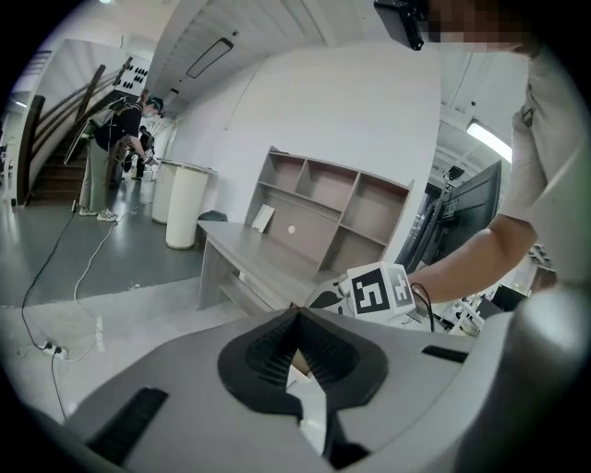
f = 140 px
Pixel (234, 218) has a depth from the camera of 1299 mm.
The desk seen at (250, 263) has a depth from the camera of 599 mm.
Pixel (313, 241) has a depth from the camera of 916 mm.
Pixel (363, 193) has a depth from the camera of 743 mm.
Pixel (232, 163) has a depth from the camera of 1306 mm.
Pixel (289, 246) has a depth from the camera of 1000 mm.
